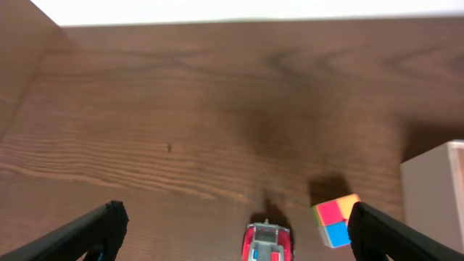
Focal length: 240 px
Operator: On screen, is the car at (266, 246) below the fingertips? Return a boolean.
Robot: true
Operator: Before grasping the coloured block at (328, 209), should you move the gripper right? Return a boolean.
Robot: true
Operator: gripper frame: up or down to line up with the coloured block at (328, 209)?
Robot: down
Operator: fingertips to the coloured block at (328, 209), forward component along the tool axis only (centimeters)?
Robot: 13.9
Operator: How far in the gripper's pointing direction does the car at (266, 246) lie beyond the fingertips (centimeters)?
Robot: 9.8
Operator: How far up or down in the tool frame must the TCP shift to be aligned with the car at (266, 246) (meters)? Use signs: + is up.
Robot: -0.146
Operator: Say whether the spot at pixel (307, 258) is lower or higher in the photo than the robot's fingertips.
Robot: lower
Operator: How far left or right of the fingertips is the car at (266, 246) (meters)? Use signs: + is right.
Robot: 0.035
